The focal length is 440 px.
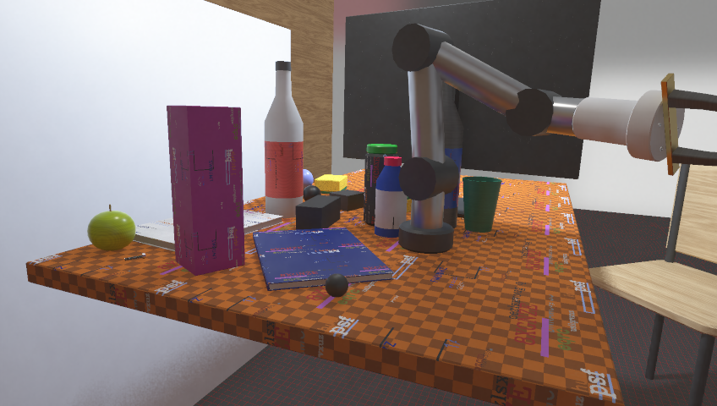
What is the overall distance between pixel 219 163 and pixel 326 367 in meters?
1.32

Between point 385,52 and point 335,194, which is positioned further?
point 385,52

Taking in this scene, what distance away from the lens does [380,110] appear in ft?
3.55

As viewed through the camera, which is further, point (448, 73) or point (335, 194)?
point (335, 194)

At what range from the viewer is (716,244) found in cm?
144.0

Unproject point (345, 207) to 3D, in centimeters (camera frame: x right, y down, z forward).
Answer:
(-2.8, 1.0, 95.8)

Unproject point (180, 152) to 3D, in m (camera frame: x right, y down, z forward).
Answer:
(-0.222, -0.063, 0.554)

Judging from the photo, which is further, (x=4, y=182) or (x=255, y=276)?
(x=4, y=182)

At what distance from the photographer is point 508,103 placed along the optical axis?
63.7 cm

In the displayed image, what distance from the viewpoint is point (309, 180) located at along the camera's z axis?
1176mm

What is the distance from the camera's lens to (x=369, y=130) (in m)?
1.11

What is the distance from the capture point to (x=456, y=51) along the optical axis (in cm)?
64.7

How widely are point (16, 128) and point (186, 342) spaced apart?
0.79 metres

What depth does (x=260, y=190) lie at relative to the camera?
1.68 metres

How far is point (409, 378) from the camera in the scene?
1.319 ft

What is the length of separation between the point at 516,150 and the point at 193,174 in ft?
2.15

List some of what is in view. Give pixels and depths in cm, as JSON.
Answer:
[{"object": "box", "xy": [318, 212], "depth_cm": 77.4}, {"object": "bottle", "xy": [283, 149], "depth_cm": 85.3}, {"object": "block", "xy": [350, 199], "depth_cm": 95.8}, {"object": "ball", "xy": [336, 285], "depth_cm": 49.8}]

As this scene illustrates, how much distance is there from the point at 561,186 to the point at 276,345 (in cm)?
118.8
